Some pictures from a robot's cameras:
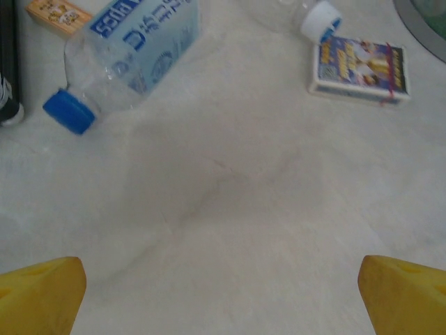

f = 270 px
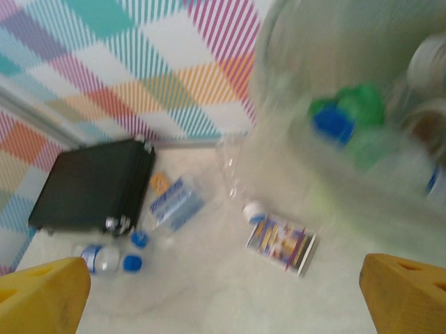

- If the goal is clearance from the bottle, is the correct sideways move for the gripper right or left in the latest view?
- Left
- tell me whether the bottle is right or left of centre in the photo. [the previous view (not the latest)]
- Left
